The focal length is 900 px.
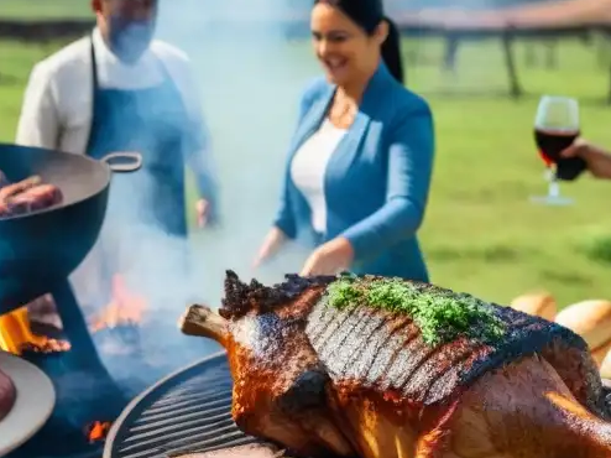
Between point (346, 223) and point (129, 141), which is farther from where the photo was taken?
point (129, 141)

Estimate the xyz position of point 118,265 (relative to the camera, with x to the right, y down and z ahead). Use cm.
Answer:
(-130, 25, 639)

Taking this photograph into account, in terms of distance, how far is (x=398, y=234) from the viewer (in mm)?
4458

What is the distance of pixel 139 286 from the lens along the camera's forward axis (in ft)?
20.1

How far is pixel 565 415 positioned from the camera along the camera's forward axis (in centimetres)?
243

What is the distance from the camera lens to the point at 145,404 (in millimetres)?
3139

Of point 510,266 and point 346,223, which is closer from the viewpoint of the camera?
point 346,223

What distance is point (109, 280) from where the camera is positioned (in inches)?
249

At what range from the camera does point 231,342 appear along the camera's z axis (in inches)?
119

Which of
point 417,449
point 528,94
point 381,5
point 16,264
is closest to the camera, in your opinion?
point 417,449

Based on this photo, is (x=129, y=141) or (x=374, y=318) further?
(x=129, y=141)

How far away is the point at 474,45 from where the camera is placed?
24.3 meters

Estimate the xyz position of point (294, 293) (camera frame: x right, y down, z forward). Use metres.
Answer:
(-0.03, 0.22, 3.07)

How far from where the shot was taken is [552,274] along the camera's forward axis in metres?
13.3

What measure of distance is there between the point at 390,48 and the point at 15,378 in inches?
115

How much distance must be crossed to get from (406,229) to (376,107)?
2.60 feet

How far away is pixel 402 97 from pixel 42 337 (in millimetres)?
2215

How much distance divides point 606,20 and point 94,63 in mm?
20350

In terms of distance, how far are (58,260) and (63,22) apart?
66.7 ft

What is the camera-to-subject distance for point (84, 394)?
140 inches

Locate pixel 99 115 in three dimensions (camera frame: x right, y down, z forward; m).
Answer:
(-1.35, -0.75, 6.02)

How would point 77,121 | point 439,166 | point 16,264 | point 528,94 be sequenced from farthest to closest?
1. point 528,94
2. point 439,166
3. point 77,121
4. point 16,264

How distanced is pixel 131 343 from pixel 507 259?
10.6 metres
